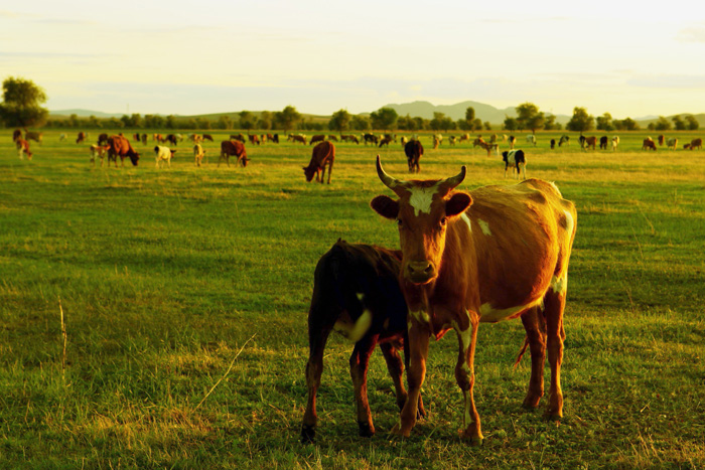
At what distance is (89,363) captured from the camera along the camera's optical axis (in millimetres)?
6578

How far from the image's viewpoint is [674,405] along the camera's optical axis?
5.34 m

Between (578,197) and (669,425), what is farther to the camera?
(578,197)

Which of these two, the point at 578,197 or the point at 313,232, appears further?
the point at 578,197

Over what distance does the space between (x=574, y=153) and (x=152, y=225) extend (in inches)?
1612

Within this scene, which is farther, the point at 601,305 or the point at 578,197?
the point at 578,197

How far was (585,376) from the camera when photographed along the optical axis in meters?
6.06

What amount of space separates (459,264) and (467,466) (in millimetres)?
1484

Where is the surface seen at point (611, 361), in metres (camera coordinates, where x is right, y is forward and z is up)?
(2.82, 6.48, -1.38)

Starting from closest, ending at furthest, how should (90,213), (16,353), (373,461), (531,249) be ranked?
1. (373,461)
2. (531,249)
3. (16,353)
4. (90,213)

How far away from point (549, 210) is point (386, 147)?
5233 centimetres

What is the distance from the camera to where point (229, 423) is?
507 cm

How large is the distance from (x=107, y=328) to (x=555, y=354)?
5.60m

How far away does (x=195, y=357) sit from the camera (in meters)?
6.58

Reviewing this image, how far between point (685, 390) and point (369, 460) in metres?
3.33

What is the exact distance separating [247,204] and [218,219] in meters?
2.67

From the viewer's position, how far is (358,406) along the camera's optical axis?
4812 mm

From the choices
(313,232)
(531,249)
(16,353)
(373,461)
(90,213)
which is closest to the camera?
(373,461)

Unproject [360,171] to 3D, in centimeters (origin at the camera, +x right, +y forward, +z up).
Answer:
(37, 2950, 314)

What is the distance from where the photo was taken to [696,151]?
52.1 m

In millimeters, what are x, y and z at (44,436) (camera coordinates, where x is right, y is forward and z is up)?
(-2543, 4934, -1665)

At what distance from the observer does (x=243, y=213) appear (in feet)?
55.9

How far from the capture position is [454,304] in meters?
4.60
